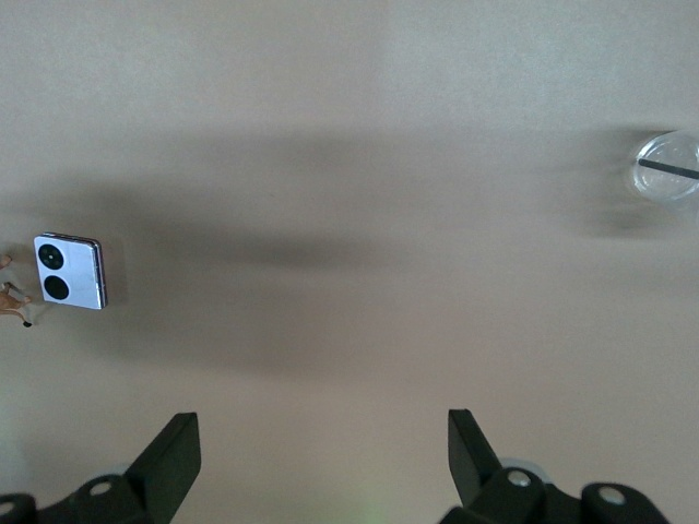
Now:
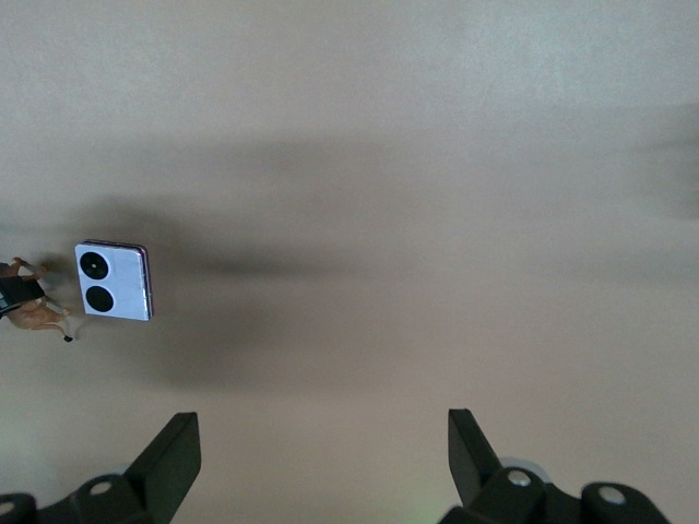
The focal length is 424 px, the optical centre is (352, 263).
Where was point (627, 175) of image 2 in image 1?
[537, 196]
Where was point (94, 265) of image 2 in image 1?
[51, 257]
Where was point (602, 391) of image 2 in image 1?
[520, 399]
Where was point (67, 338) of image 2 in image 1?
[26, 324]
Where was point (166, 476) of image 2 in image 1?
on the gripper
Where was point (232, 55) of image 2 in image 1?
[176, 70]
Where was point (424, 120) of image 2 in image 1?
[349, 137]
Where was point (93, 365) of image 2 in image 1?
[52, 349]
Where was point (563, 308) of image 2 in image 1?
[481, 318]
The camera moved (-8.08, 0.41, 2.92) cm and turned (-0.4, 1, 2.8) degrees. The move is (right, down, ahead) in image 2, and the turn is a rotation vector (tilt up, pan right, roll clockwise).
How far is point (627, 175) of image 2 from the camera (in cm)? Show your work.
Match in image 1: (537, 196)
Lens distortion: small
Without the rotation = (537, 196) rotated by (0.4, -1, -2.8) degrees = (525, 185)
Parallax in x = 525 - 627 = -102 px
Pixels from centre = 525 - 352 = 173 px
Depth = (focal length * move right - pixels from centre * move ahead) / parallax = (424 * (-8.08) - 173 * 2.92) / (-102) = (-3425.92 - 505.16) / (-102) = -3931.08 / (-102) = 38.5 cm
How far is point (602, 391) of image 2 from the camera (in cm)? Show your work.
Match in image 1: (520, 399)
Lens distortion: small
Without the rotation = (520, 399) rotated by (0.4, -1, -2.8) degrees = (517, 387)
Parallax in x = 517 - 602 = -85 px
Pixels from centre = 517 - 352 = 165 px
Depth = (focal length * move right - pixels from centre * move ahead) / parallax = (424 * (-8.08) - 165 * 2.92) / (-85) = (-3425.92 - 481.8) / (-85) = -3907.72 / (-85) = 46.0 cm
